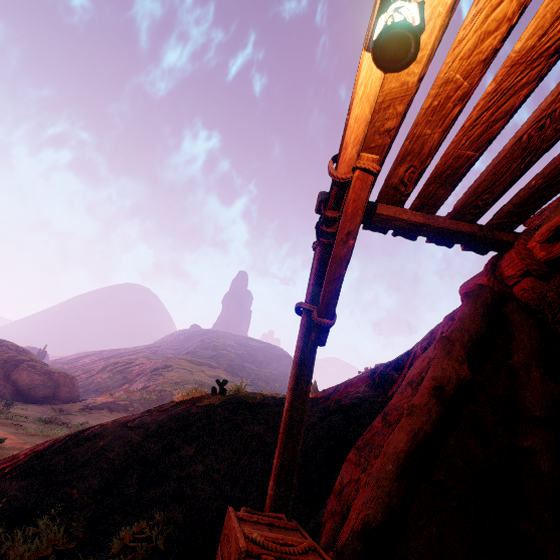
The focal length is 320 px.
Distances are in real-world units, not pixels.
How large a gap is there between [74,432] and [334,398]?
4.85 m

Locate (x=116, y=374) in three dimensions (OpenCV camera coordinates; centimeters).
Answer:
(-2711, 1570, 5391)

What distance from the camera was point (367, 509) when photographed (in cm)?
296

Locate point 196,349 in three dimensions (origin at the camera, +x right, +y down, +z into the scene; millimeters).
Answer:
(-18489, 15489, 72061)

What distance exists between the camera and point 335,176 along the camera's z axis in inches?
122

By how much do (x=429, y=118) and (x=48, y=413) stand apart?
31109 millimetres

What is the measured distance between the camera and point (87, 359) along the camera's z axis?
233ft

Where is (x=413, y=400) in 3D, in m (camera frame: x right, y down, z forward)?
(1.51, 1.36, 3.59)

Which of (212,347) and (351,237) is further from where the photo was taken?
(212,347)

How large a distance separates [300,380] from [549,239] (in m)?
2.93

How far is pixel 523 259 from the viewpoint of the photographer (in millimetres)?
3430

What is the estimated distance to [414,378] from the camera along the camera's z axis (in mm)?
4297

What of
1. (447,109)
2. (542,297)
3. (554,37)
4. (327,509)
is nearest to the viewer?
(554,37)

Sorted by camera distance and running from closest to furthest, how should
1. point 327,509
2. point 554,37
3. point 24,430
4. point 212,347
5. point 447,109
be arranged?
point 554,37 < point 447,109 < point 327,509 < point 24,430 < point 212,347

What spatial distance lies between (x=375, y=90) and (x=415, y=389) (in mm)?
3371

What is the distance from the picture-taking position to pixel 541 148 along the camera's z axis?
2.77 meters

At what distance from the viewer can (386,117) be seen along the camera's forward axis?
2.85 meters

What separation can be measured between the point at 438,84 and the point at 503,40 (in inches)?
17.7

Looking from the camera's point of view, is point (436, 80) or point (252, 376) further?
point (252, 376)

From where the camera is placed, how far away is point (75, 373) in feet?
198

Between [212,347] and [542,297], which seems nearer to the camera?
[542,297]

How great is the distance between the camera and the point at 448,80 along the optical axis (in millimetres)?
2482

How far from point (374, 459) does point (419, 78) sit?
12.2 feet
